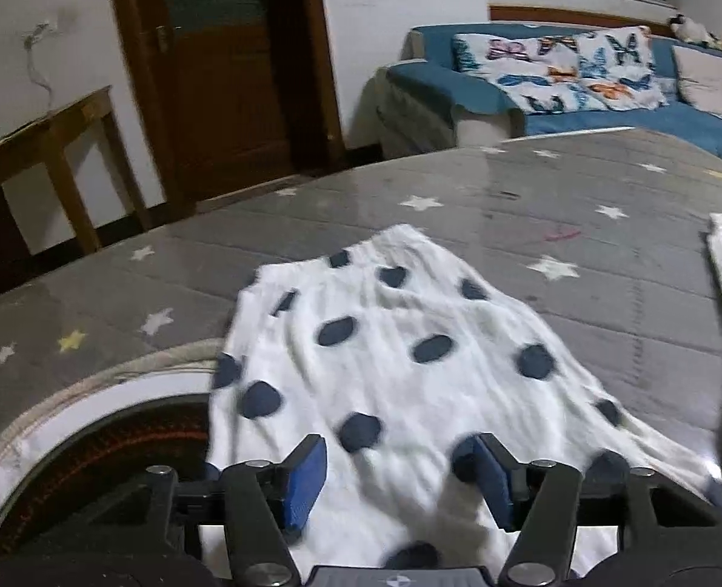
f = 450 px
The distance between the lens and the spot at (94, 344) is 27.0 cm.
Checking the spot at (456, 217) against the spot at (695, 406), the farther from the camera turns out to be the spot at (456, 217).
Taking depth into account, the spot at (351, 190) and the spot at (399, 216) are 7.0 cm apart.
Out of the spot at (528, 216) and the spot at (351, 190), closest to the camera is the spot at (528, 216).
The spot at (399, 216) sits 33.5 cm from the camera.
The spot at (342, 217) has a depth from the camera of 34.7 cm.
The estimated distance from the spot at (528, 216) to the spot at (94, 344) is 32.0 cm.
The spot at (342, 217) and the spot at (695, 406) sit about 27.2 cm from each other.
